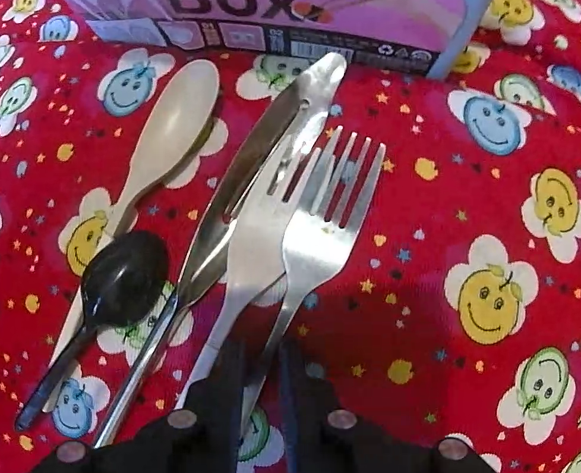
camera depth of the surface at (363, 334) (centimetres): 12.1
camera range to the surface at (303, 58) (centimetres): 14.5
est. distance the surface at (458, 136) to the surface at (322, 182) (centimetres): 5.9
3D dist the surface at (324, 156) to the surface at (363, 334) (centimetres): 6.4
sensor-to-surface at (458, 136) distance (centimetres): 13.0
